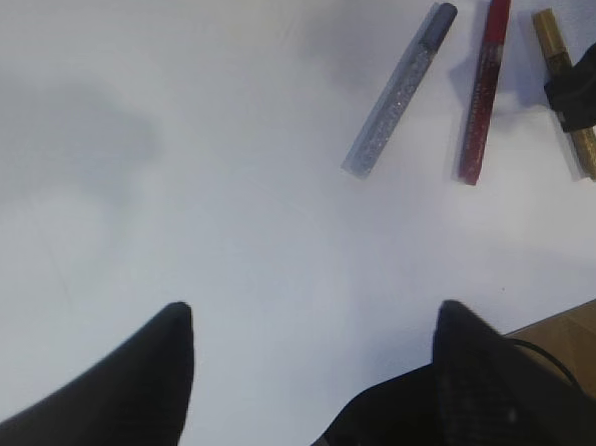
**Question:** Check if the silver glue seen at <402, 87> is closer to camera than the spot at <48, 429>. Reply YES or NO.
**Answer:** NO

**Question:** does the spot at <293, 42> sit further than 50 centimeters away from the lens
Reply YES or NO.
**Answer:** NO

